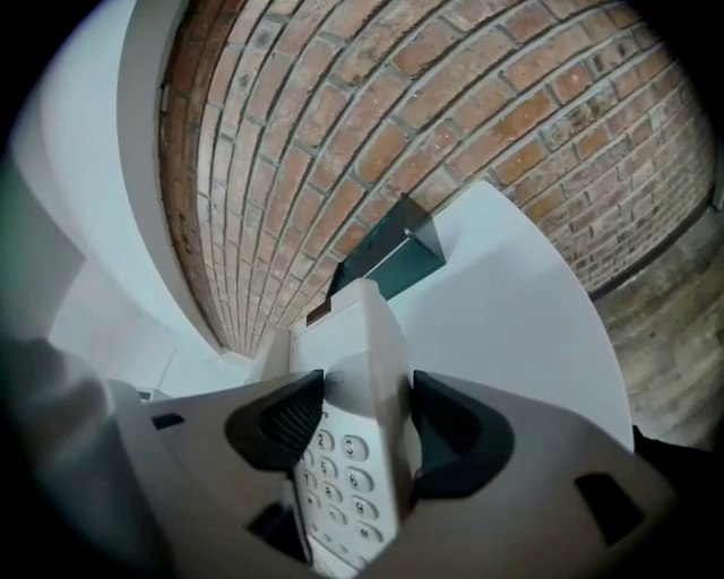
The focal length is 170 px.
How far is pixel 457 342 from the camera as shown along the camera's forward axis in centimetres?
17.3

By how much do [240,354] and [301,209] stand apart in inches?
114.09

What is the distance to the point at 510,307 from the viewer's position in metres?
0.138

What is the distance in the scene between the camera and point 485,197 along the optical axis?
0.704 ft

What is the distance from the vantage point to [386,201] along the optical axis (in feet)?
1.023

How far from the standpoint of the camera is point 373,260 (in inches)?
10.80

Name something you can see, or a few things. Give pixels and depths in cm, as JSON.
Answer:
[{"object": "box", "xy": [390, 259], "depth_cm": 23.9}]

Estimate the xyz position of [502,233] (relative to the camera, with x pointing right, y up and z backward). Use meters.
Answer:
(0.173, 0.072, -0.172)

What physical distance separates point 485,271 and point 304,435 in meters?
0.227

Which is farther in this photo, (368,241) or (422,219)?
(368,241)

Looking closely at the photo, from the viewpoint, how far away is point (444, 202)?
0.951 feet

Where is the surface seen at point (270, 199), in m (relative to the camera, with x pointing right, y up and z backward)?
(-0.212, 0.210, -0.336)

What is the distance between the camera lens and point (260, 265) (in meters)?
0.520

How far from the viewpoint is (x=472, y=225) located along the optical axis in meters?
0.221

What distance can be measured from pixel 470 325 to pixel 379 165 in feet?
0.947

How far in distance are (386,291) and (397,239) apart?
9.5cm

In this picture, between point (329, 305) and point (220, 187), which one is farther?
point (220, 187)

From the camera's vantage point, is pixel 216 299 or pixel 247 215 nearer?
pixel 247 215
